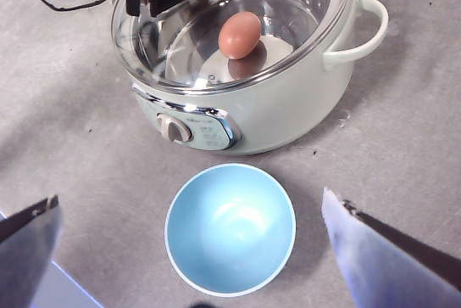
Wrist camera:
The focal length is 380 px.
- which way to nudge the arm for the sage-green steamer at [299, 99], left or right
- Right
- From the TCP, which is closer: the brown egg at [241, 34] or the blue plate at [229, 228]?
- The blue plate
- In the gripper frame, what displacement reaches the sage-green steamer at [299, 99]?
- 9.4 cm to the right; 2.6 cm down; 21.9 cm forward
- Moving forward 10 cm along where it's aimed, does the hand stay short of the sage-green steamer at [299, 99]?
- Yes
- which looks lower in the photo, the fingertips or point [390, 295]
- Point [390, 295]
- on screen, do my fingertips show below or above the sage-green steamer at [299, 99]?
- Below
